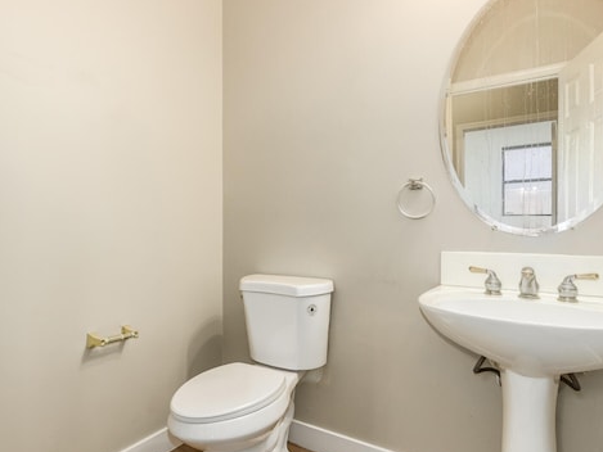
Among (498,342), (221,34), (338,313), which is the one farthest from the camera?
(221,34)

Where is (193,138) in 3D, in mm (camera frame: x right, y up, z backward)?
(-514, 417, -1780)

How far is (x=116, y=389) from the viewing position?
4.72ft

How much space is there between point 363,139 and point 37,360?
4.60ft

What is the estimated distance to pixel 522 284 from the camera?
1.21 metres

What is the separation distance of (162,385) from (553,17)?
2.00 meters

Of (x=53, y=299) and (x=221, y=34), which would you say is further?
(x=221, y=34)

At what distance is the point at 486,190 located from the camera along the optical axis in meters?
1.34

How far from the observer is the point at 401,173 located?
4.78 ft

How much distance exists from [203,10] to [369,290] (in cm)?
154

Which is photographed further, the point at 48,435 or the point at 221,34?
the point at 221,34

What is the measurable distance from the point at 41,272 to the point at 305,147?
1110 millimetres

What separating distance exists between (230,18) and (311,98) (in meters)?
0.69

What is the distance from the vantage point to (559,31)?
1251 millimetres

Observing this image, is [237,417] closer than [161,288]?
Yes

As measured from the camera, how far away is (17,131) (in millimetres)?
1154

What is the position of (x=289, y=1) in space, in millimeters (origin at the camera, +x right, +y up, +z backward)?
(-55, 1016, -1724)

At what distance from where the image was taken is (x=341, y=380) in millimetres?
1605

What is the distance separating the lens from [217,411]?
109 cm

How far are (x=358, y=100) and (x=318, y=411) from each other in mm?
1343

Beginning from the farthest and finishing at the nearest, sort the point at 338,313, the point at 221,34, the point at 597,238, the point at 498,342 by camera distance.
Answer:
the point at 221,34 > the point at 338,313 > the point at 597,238 > the point at 498,342

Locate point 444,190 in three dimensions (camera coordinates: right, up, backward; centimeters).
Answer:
(51, 13, -138)

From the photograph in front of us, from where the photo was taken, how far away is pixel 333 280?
1.61 m
